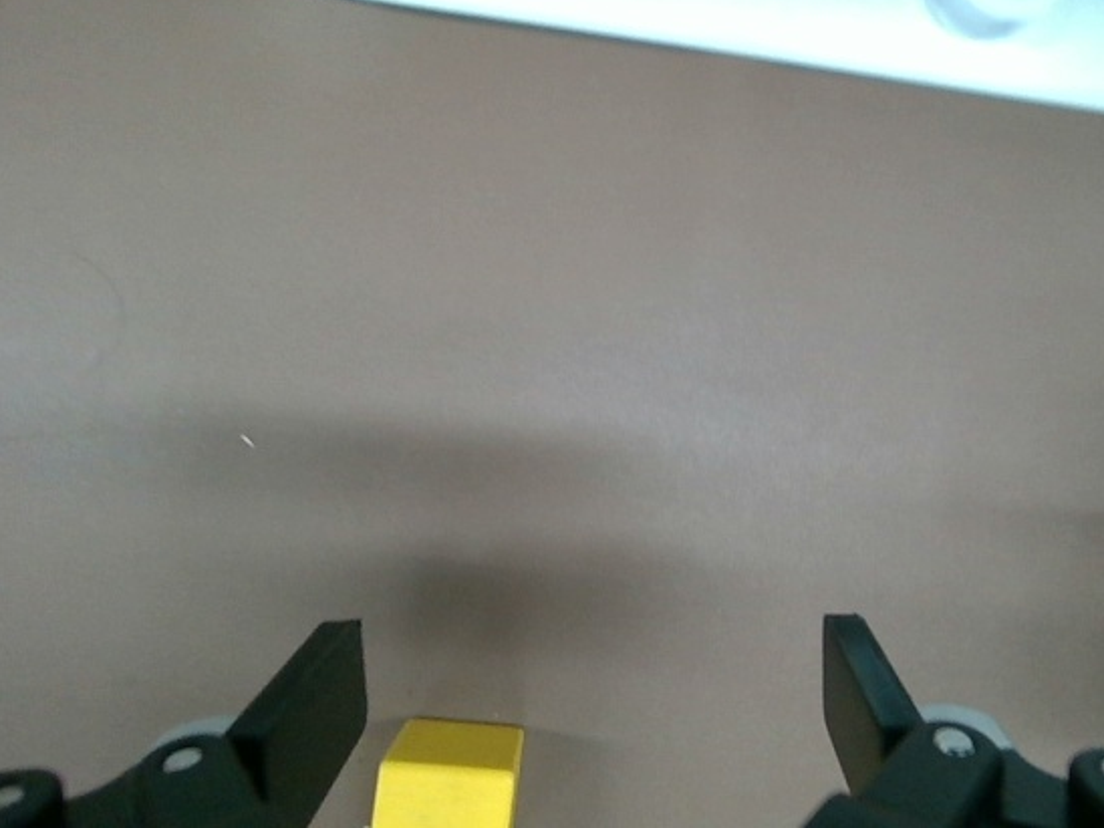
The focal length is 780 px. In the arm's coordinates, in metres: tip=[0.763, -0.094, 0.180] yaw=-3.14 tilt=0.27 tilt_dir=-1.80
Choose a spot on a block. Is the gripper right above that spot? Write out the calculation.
Block: pixel (452, 772)
Spot straight below the gripper: (592, 544)
Gap right in the picture: about -0.051 m
Gap up in the picture: about -0.077 m
Picture right, in the arm's axes = (cos(yaw), sin(yaw)) = (cos(-3.14), sin(-3.14)) = (-1.000, -0.002)
Picture up, in the arm's axes = (-sin(yaw), cos(yaw)) = (0.002, -1.000)
Move = gap right * picture right + gap up * picture up = -0.051 * (-1.000, -0.002) + (-0.077) * (0.002, -1.000) = (0.051, 0.077) m
New position = tip + move = (0.763, -0.094) + (0.051, 0.077) = (0.814, -0.017) m
Distance to move = sqrt(0.051^2 + 0.077^2) = 0.092 m
Lined up (within 0.02 m)? 0.092 >= 0.02, so no
